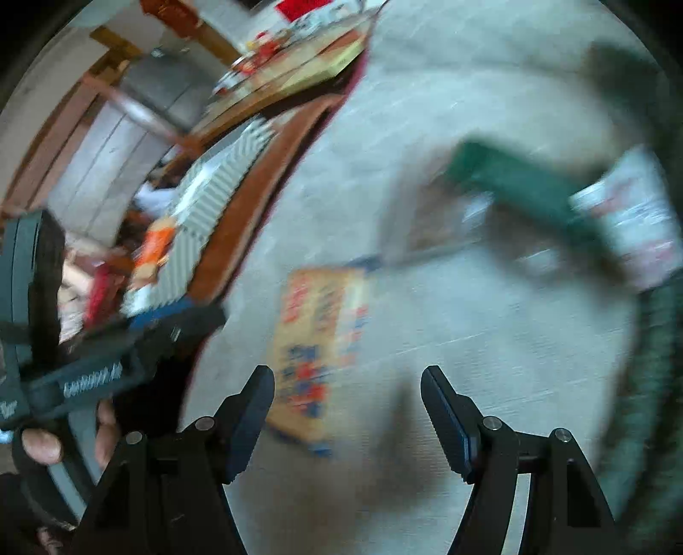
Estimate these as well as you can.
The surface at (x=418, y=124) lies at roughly 203 millimetres from the camera.
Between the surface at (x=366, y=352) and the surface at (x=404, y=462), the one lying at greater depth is the surface at (x=366, y=352).
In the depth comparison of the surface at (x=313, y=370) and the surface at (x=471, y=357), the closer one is the surface at (x=471, y=357).
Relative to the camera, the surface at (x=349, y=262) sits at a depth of 184 millimetres.
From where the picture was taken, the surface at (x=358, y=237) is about 188 millimetres away.
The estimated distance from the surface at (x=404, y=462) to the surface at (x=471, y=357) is 68 millimetres.
